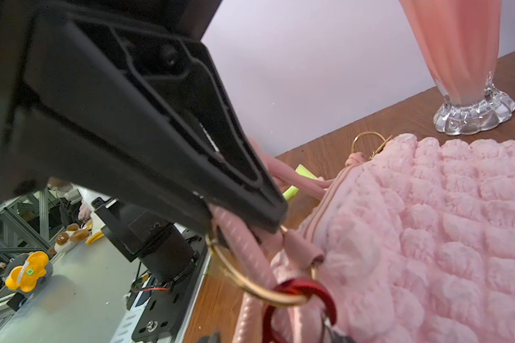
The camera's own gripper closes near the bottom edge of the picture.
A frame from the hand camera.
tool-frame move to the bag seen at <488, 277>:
right by 117 mm, down by 24 mm and forward by 53 mm
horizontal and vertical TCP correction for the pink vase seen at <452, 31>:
right by 221 mm and up by 80 mm
